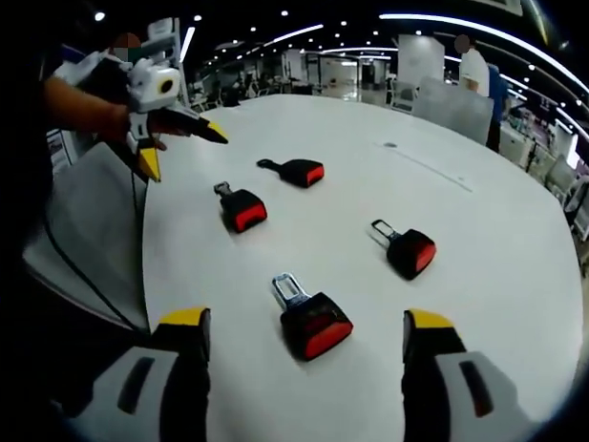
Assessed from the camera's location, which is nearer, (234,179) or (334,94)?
(234,179)

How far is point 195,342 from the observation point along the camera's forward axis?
70 millimetres

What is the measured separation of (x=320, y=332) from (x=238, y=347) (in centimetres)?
8.0

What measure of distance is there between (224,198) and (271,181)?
10.4 centimetres

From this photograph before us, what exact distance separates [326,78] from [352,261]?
6.418 metres

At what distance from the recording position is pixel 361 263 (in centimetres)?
21.5

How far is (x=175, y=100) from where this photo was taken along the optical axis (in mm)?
241

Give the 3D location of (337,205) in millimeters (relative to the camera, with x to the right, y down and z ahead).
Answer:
(64, -23, 295)

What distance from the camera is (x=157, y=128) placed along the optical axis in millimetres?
252

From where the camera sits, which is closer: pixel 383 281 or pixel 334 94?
pixel 383 281

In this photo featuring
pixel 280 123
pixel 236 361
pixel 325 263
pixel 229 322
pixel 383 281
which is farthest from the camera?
pixel 280 123

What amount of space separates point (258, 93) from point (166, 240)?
5996 mm

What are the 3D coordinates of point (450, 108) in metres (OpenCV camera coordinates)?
(0.799, -0.589, 0.685)

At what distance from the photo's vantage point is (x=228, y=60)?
4397 mm

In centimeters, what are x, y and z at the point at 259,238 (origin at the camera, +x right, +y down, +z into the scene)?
(-4.6, 2.2, 25.8)

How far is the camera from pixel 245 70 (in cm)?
463.2

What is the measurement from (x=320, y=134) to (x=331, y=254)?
448 millimetres

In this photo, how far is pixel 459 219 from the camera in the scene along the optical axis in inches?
9.92

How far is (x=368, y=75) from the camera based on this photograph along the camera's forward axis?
170.87 inches

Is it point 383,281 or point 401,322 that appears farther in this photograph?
point 383,281

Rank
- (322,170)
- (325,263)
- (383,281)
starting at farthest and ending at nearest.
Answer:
(322,170) → (325,263) → (383,281)

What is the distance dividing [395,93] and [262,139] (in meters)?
2.879

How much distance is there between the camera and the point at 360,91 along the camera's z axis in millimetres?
4734
